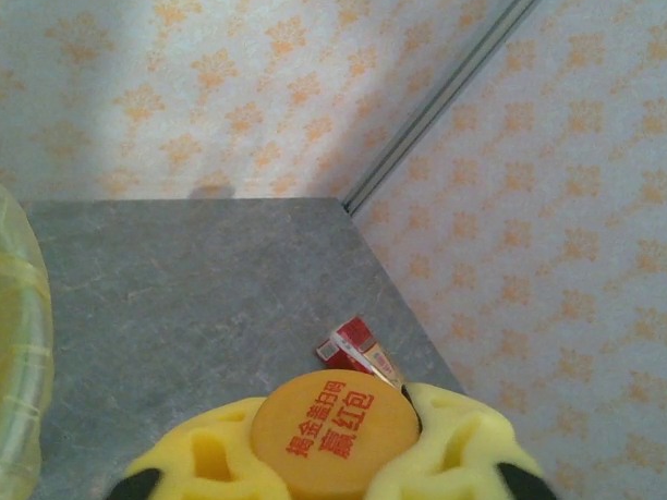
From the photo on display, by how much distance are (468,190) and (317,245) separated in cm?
28.3

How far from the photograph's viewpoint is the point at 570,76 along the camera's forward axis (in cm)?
63.2

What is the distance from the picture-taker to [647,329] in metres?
0.60

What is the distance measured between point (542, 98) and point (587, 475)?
58.8 cm

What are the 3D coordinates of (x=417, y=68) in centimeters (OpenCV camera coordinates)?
(13.6, -29.3, 69.2)

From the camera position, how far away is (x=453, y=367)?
812mm

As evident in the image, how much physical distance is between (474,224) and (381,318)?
9.13 inches

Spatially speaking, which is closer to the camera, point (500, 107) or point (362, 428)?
point (362, 428)

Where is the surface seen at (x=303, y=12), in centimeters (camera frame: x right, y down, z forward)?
(-3.5, -27.8, 49.9)

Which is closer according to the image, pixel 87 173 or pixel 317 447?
pixel 317 447

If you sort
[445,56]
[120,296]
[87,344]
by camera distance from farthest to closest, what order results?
[445,56] → [120,296] → [87,344]

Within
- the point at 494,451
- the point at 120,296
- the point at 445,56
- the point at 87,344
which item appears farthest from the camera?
the point at 445,56

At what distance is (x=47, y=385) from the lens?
0.524ft

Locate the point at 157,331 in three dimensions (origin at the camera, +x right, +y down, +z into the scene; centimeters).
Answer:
(-20.7, 9.6, 49.7)

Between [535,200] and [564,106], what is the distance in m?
0.14

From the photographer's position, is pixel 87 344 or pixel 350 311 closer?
pixel 87 344

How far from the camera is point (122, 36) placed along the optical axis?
41.4 centimetres

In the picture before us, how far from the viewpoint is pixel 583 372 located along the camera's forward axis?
659mm

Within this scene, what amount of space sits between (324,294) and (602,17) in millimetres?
561

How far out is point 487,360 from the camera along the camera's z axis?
0.76 m

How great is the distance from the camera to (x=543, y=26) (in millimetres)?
651

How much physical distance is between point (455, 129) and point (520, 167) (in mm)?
137

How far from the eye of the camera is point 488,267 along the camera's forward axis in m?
0.75
